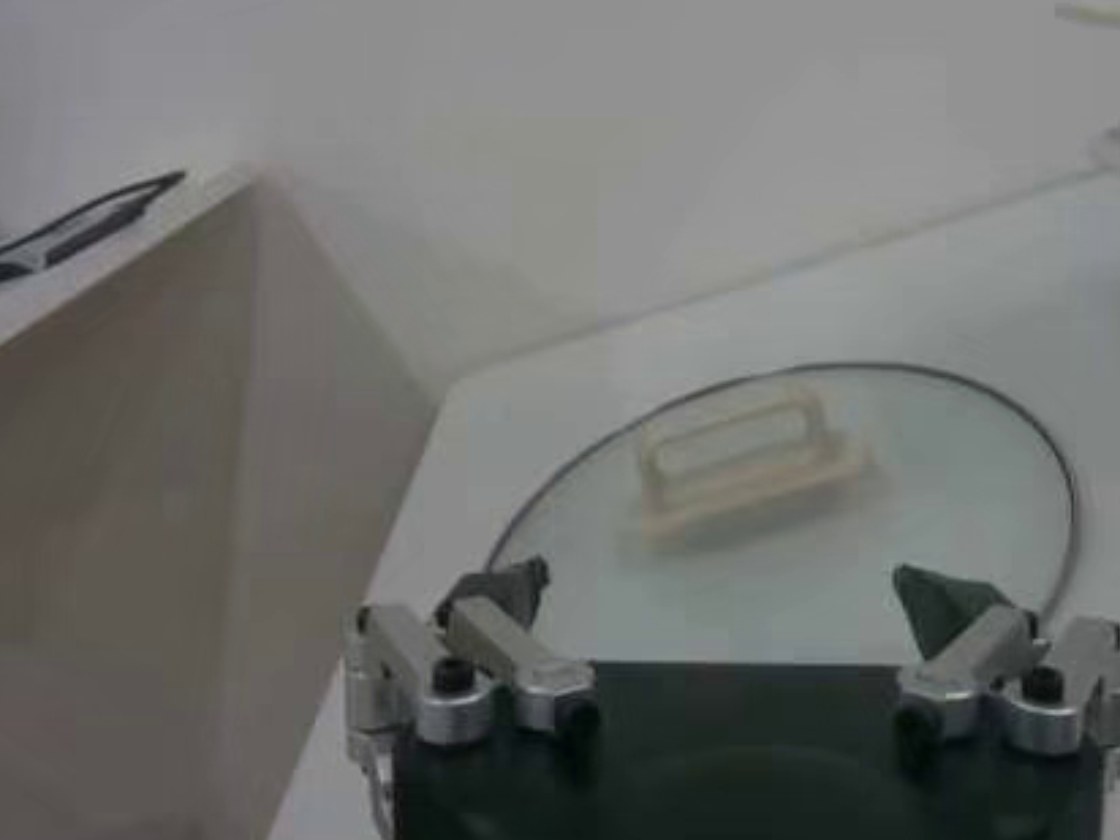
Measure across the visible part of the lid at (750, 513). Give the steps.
Physical size: about 28.1 cm
Edges: (517, 513), (1075, 513)
Size in pixels = 1075 - 517 = 558 px
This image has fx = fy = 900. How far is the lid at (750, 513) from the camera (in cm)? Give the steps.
Distance from the camera = focal length * physical size / size in pixels = 900 * 28.1 / 558 = 45.3 cm
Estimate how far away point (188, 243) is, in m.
0.644
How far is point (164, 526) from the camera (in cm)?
75.1
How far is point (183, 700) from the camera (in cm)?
83.4
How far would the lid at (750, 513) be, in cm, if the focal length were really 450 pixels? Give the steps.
Distance from the camera = focal length * physical size / size in pixels = 450 * 28.1 / 558 = 22.7 cm
